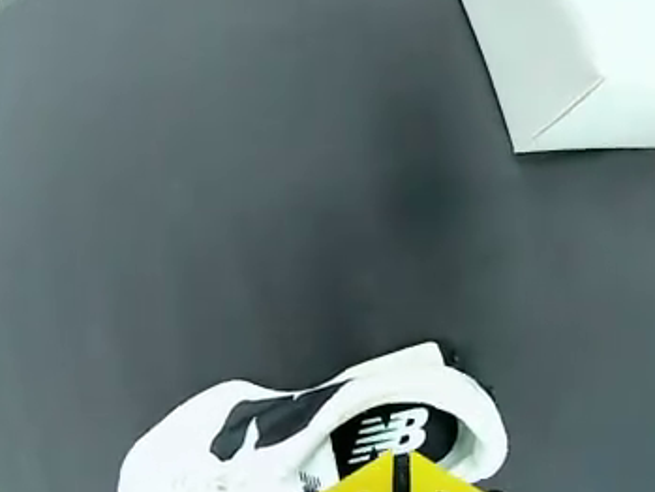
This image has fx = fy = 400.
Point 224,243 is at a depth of 31 cm.
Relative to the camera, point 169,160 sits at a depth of 32 cm.
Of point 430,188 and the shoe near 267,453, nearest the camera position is the shoe near 267,453.
